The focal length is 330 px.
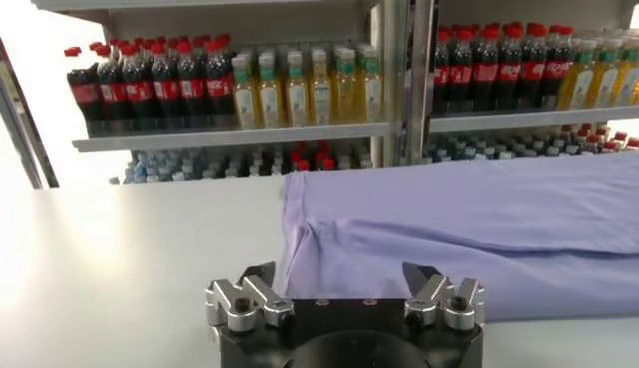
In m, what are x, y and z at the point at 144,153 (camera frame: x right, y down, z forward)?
(-0.634, -0.129, 1.188)

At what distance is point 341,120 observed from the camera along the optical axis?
0.953m

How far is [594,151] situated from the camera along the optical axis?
1.036 m

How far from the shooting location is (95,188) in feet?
1.378

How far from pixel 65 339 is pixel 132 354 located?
52 mm

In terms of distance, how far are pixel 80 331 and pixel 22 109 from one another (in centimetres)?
83.6

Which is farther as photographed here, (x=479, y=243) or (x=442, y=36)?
(x=442, y=36)

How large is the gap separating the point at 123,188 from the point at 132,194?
0.027m

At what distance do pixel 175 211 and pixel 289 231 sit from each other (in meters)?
0.136

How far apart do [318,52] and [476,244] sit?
2.480 ft

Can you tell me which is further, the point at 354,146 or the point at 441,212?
the point at 354,146

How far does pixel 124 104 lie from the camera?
35.02 inches

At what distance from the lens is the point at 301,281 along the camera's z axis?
0.254 metres

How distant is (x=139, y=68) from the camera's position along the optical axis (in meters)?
0.857

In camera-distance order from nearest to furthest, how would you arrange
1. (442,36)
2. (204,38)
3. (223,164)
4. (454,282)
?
(454,282)
(442,36)
(204,38)
(223,164)

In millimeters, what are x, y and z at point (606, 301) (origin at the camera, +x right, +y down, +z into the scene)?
(195, 76, 222)

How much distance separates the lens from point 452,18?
1162 mm

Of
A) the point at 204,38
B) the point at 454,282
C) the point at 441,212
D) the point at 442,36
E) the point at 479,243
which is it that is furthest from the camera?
the point at 204,38

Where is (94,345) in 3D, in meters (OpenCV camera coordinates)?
(-0.143, 0.099, 0.208)

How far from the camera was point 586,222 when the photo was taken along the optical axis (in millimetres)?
308

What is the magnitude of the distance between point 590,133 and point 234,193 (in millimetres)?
1282

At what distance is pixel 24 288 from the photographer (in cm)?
25.8

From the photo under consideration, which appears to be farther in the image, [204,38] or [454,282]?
[204,38]
